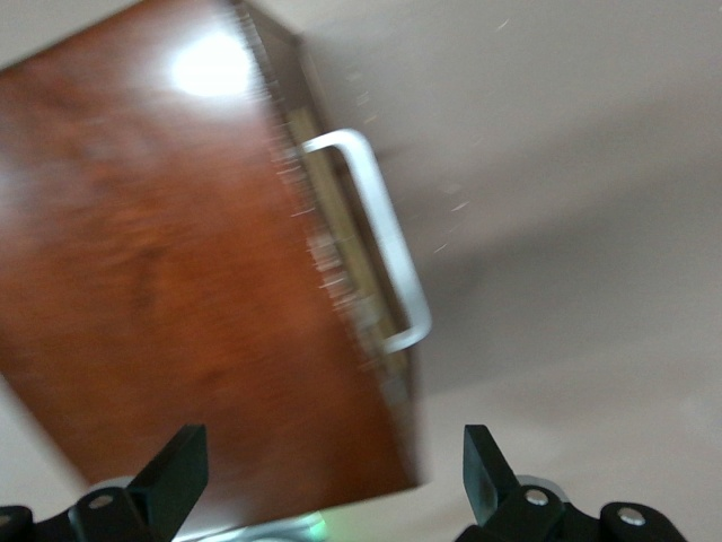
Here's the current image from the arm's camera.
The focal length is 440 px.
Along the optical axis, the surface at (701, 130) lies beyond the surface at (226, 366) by 12.1 centimetres.
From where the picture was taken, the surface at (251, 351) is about 28.2 centimetres away.
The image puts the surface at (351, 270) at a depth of 28.2 centimetres.
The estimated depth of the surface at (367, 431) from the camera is 30.1 centimetres.
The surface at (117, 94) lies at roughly 22.9 centimetres from the camera.
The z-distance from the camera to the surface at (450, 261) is 47.5 centimetres.
